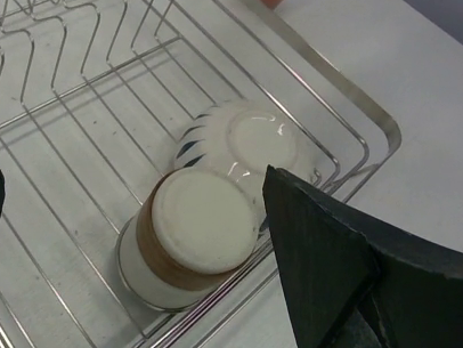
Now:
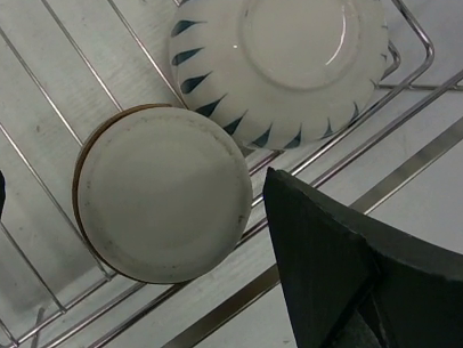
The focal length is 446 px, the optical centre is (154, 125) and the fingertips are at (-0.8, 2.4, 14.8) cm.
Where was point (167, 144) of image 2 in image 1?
[205, 183]
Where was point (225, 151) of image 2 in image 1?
[237, 190]
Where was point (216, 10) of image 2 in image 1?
[210, 132]
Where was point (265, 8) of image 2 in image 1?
[240, 129]
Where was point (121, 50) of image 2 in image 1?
[143, 172]
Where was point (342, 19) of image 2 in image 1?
[285, 131]
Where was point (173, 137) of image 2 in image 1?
[209, 180]
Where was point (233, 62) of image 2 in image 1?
[227, 159]
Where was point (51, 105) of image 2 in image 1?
[97, 208]
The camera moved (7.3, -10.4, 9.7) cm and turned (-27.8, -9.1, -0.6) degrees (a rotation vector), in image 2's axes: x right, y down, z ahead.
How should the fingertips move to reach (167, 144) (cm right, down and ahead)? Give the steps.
Same point in image 1: (205, 183)
Lens distortion: small
Corrected for the turn = (205, 183) rotated by (27.8, 9.1, 0.6) degrees = (286, -42)
Disparity in y = -42 - 144 = -186 px
Pixels from centre = -42 - 125 = -167 px
Depth = (focal length · move down - pixels from centre · move ahead) / disparity = (446 · (-10.4) - (-167) · 9.7) / (-186) = (-4638.4 - (-1619.9)) / (-186) = -3018.5 / (-186) = 16.2 cm
Right of the camera = (x - centre x) · depth / focal length = (167 - 154) · 16.2 / 446 = 0.5 cm
Down from the camera = (y - centre y) · depth / focal length = (144 - 125) · 16.2 / 446 = 0.7 cm
From the fingertips = (right, down, depth) - fingertips = (0.5, 0.7, 16.2) - (-0.8, 2.4, 14.8) = (1.3, -1.7, 1.4) cm
Between the fingers? no
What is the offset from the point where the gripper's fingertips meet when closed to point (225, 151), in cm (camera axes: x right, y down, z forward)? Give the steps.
Same point in image 1: (237, 190)
Lens distortion: small
Corrected for the turn = (237, 190) rotated by (27.8, 9.1, 0.6) degrees = (321, -34)
Disparity in y = -34 - 151 = -185 px
Pixels from centre = -34 - 125 = -159 px
Depth = (focal length · move down - pixels from centre · move ahead) / disparity = (446 · (-10.4) - (-159) · 9.7) / (-185) = (-4638.4 - (-1542.3)) / (-185) = -3096.1 / (-185) = 16.7 cm
Right of the camera = (x - centre x) · depth / focal length = (225 - 154) · 16.7 / 446 = 2.7 cm
Down from the camera = (y - centre y) · depth / focal length = (151 - 125) · 16.7 / 446 = 1.0 cm
From the fingertips = (right, down, depth) - fingertips = (2.7, 1.0, 16.7) - (-0.8, 2.4, 14.8) = (3.5, -1.4, 1.9) cm
Between the fingers? no
